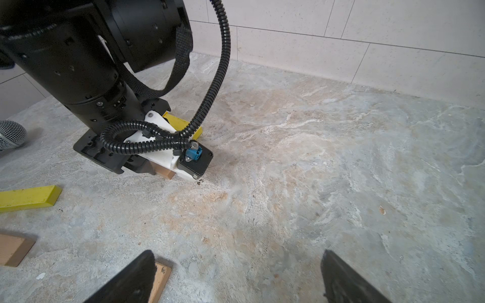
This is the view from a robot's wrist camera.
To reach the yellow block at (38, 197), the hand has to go left.
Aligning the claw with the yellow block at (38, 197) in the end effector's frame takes 303 mm left and 74 mm down.
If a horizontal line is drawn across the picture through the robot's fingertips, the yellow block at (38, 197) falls above it.
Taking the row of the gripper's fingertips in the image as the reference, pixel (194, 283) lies below it.
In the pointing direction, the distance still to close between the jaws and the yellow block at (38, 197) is 144 mm.
